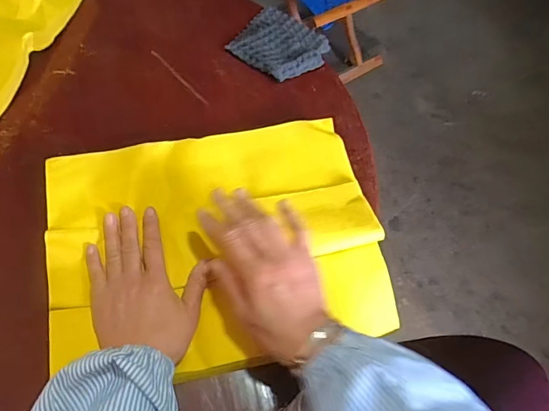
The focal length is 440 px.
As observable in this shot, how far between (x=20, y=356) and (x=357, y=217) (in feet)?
1.308

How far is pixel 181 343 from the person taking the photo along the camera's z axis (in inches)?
16.18

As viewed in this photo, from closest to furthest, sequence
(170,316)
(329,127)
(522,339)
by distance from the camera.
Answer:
(170,316)
(329,127)
(522,339)

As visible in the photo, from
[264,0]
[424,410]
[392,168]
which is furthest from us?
[264,0]

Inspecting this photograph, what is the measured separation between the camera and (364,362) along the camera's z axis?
0.345 meters

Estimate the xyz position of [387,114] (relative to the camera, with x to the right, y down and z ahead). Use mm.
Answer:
(381, -313, 1565)

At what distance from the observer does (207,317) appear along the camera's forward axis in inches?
17.53

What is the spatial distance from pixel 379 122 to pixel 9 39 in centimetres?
124.4

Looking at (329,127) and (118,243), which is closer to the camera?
(118,243)

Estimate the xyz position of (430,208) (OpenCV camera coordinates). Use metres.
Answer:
(0.395, 0.006, 1.184)

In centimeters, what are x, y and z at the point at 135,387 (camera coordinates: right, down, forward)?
(-10.7, 14.0, 33.0)

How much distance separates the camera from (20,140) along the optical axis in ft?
1.772

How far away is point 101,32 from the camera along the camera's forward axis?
645mm

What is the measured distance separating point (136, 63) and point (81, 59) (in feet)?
0.271

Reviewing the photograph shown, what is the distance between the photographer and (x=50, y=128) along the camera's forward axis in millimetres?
555

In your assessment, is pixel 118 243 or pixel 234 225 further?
pixel 118 243

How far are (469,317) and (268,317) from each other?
0.895 m

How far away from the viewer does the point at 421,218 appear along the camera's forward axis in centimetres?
117.0

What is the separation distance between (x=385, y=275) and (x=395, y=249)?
25.44 inches

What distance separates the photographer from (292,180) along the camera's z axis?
1.742 ft

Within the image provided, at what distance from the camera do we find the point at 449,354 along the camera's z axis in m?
0.585

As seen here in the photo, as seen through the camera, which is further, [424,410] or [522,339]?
[522,339]

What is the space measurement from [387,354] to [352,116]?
1.167 feet
